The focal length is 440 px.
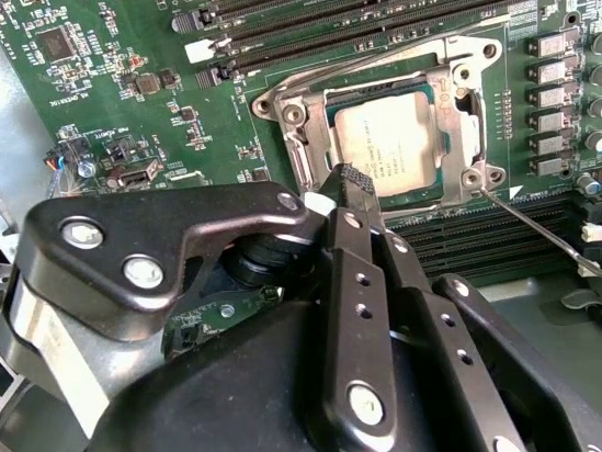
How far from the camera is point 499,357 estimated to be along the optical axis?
0.102m

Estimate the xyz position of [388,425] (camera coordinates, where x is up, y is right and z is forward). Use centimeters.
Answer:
(-2.9, 1.3, 6.3)

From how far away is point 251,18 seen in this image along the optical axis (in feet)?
0.534

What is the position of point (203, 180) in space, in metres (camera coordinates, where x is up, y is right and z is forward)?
(0.021, -0.045, 0.201)

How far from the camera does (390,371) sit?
7.3 cm

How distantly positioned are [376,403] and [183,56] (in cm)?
15.6

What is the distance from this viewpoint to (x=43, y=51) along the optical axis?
174 mm

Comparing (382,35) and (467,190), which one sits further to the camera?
(467,190)

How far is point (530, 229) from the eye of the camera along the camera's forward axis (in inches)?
8.21

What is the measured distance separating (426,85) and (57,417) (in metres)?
0.246

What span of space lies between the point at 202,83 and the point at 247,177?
0.051 m

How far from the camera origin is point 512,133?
18.6 cm

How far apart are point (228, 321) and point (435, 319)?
171 mm

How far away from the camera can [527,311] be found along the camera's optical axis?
0.215m

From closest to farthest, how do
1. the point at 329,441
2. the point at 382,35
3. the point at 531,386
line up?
1. the point at 329,441
2. the point at 531,386
3. the point at 382,35

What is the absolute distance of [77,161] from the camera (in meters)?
0.195

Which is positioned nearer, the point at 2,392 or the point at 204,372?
the point at 204,372
